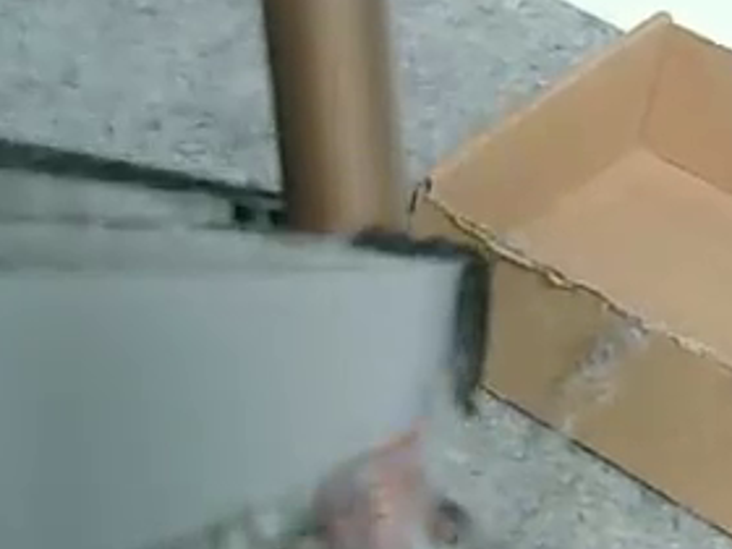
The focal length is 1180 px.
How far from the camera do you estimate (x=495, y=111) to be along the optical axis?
1.413ft

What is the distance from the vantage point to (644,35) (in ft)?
1.254

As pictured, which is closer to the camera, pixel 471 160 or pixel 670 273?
pixel 471 160

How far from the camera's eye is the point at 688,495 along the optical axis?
287mm

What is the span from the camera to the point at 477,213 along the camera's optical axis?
0.332 meters

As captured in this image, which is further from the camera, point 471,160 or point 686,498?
point 471,160

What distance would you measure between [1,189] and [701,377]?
19.8 centimetres

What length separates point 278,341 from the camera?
0.075 metres

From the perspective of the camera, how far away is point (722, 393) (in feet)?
0.867

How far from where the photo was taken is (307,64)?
0.104 meters

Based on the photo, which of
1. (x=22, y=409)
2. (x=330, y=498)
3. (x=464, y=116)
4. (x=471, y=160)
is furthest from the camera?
(x=464, y=116)

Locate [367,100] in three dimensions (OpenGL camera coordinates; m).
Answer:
(0.000, 0.015, -0.106)

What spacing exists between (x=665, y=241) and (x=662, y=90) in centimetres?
5.6

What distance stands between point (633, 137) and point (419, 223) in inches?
5.42

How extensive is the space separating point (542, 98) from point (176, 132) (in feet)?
0.398

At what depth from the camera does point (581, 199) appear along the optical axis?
389 mm

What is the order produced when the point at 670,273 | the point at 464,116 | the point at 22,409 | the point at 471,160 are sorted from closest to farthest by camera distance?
the point at 22,409, the point at 471,160, the point at 670,273, the point at 464,116

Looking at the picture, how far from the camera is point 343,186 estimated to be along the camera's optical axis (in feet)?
0.352

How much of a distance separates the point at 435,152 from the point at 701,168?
0.094 metres

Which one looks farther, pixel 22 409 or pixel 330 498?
pixel 330 498

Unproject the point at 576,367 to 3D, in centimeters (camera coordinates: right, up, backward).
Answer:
(5.1, -2.3, -28.4)

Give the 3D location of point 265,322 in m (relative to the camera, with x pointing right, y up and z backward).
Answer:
(-0.006, -0.003, -0.074)
